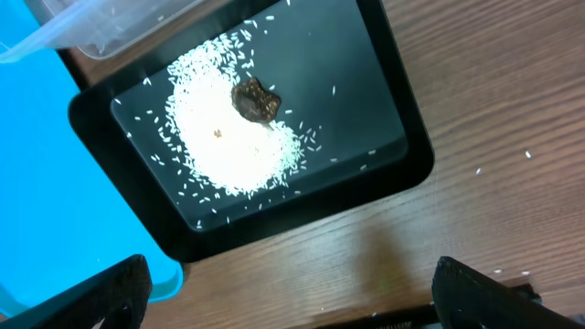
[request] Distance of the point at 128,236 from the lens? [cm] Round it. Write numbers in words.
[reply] thirty-five centimetres
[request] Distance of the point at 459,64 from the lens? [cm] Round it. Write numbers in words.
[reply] twenty-four centimetres
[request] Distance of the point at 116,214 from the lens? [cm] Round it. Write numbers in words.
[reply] thirty-four centimetres
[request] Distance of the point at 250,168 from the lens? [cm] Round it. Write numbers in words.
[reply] twenty-nine centimetres
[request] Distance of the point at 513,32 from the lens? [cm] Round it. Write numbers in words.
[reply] twenty-three centimetres
